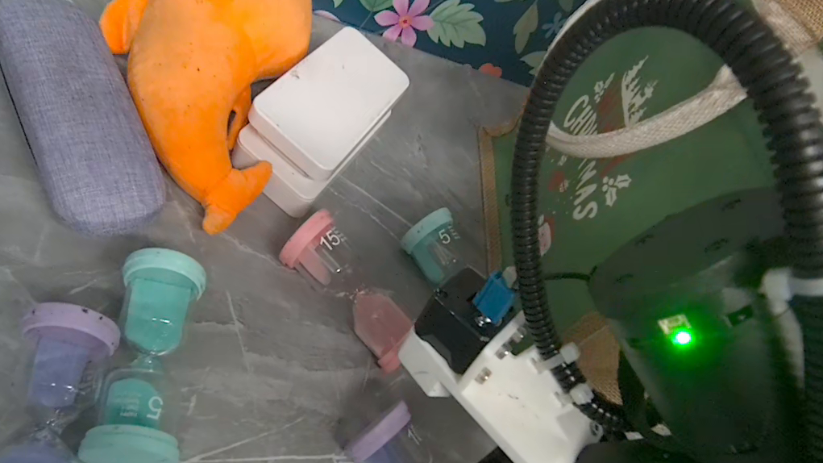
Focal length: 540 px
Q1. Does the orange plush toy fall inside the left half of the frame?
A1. yes

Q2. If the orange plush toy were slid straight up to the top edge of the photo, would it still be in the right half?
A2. no

